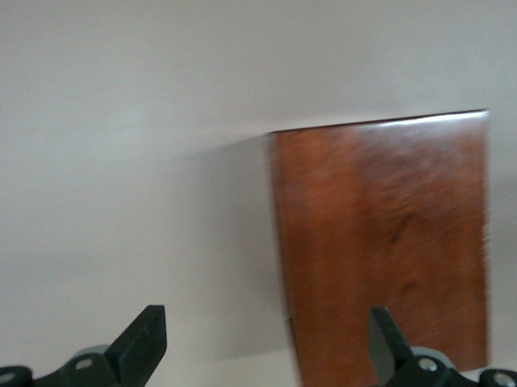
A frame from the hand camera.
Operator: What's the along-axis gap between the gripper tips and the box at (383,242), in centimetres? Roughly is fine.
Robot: 25 centimetres
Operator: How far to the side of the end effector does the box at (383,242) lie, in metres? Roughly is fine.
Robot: 0.12 metres to the right
